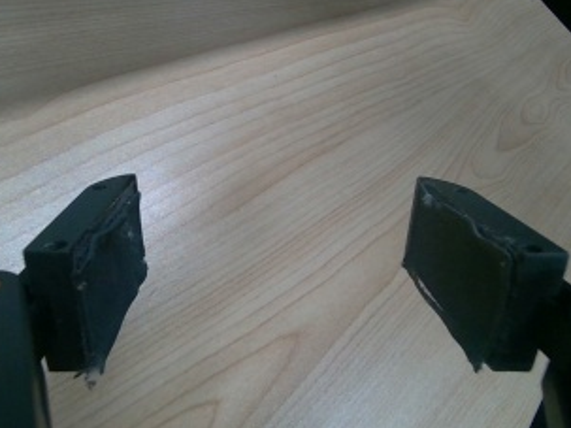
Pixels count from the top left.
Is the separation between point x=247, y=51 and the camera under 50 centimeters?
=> yep
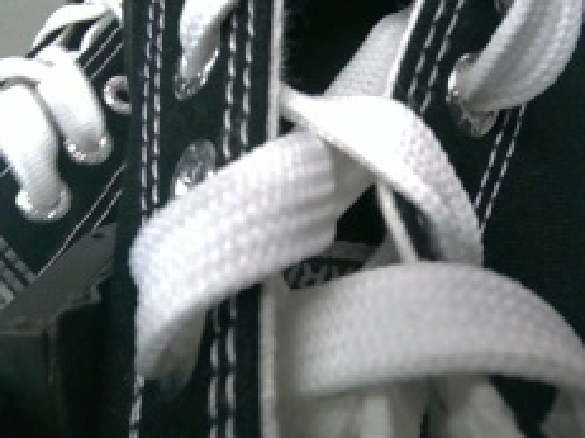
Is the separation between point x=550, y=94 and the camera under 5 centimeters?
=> nope
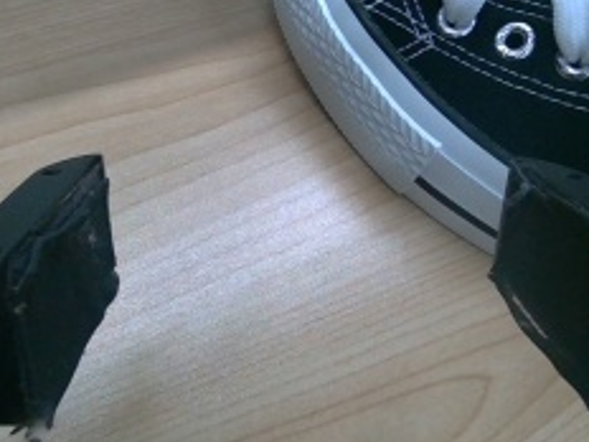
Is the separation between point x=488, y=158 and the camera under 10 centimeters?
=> nope
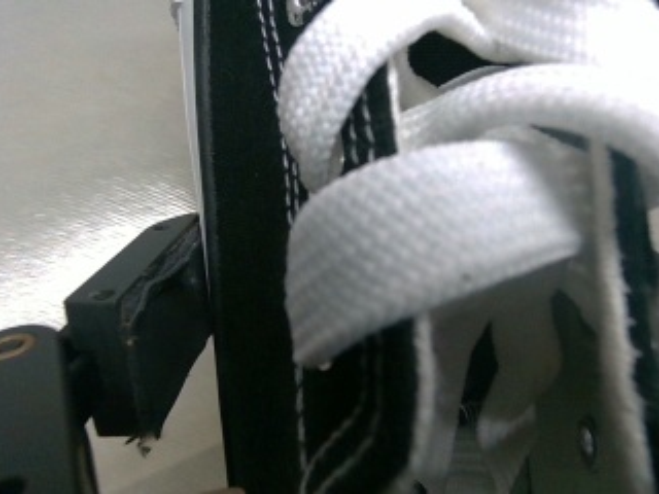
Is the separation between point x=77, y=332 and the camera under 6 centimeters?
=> nope
